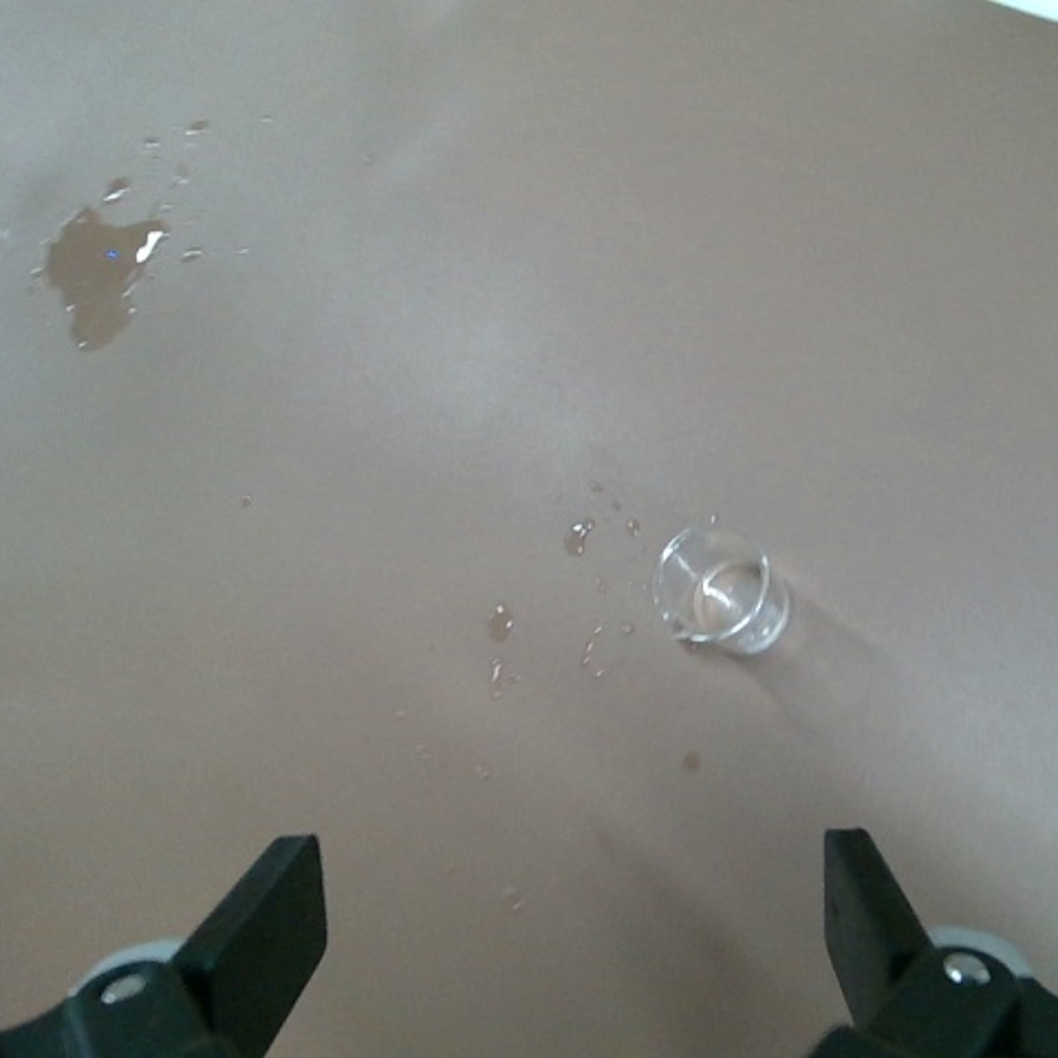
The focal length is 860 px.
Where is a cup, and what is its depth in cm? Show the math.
Position in the image: (719, 594)
Endpoints: (656, 573), (786, 606)
Size in pixels = sqrt((786 - 656)^2 + (606 - 573)^2) = 134 px
Real size ≈ 6.8 cm
Distance = focal length * real size / size in pixels = 860 * 6.8 / 134 = 43.6 cm
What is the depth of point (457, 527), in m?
0.486
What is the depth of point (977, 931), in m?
0.336
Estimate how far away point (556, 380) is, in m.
0.489
